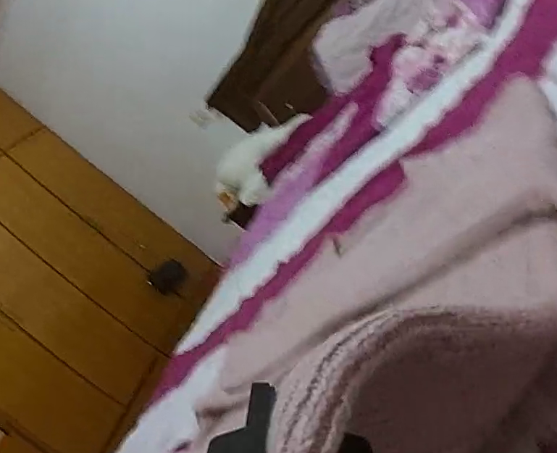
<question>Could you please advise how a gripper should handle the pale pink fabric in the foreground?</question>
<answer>Pinch a fold gently and lift it slowly so the fabric doesn't snag or stretch.</answer>
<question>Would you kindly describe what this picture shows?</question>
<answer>A tilted, blurry view of a bedroom shows pale pink fabric lying on a bed with striped sheets, with brown wooden panels to the left and a pale wall behind.</answer>
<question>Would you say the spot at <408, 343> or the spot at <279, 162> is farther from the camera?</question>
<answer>The spot at <279, 162>.</answer>
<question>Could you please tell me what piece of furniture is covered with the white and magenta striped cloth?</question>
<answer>A bed</answer>
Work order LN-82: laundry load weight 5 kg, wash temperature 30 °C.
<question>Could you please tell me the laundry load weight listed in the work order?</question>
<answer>5 kg</answer>
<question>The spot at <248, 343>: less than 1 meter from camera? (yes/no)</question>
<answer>Yes.</answer>
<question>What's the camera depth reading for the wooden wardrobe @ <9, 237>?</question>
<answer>Approx. 2.09 meters.</answer>
